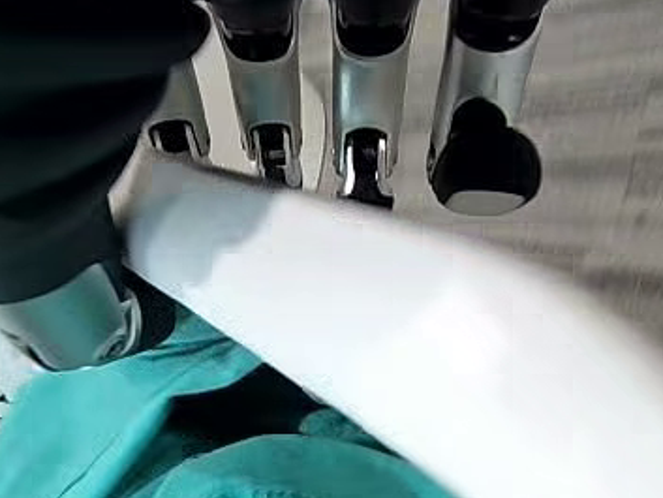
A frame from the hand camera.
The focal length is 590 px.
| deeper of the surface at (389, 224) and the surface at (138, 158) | The surface at (138, 158). |
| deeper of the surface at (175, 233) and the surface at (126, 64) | The surface at (175, 233). |
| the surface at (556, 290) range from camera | 7.2 centimetres. |
